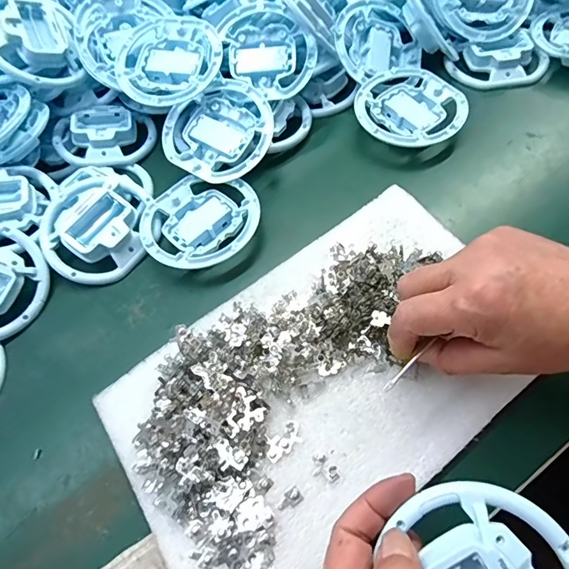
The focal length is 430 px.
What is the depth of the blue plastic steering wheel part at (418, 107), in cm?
43.0
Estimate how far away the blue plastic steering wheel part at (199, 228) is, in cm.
38.8
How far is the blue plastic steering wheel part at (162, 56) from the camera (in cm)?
42.6
